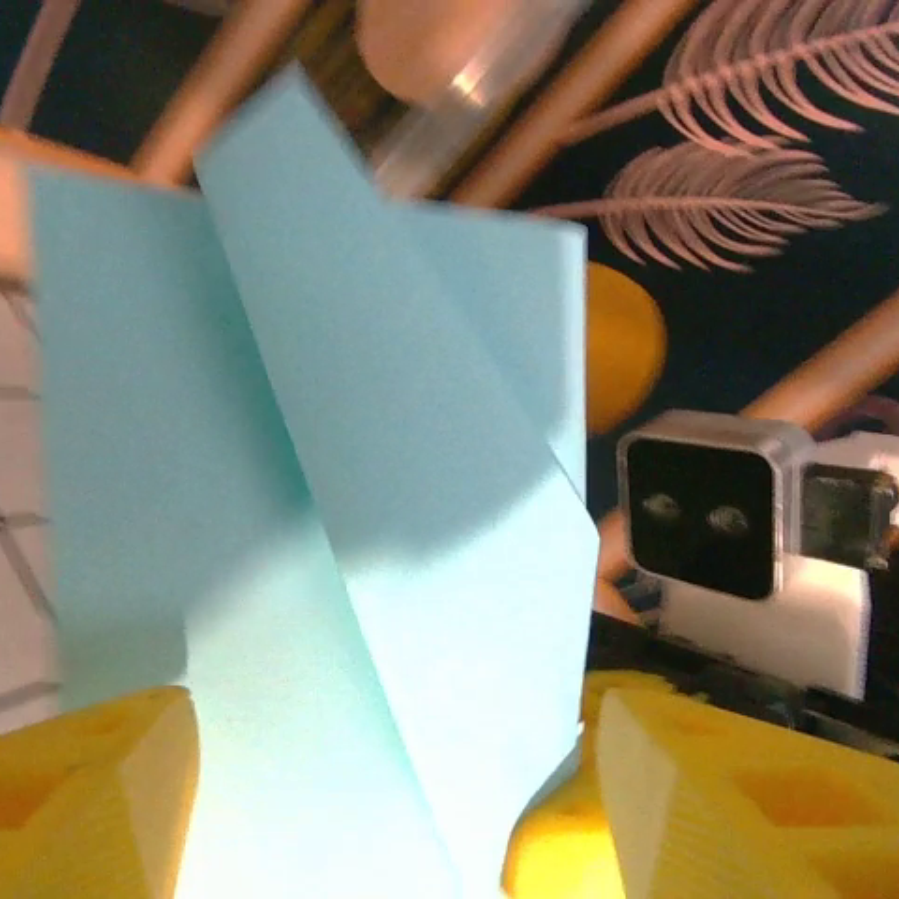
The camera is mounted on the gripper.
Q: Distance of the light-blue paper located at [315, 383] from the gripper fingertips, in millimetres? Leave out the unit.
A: 48
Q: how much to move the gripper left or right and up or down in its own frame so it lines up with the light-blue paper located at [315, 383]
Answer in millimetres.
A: left by 12 and up by 33
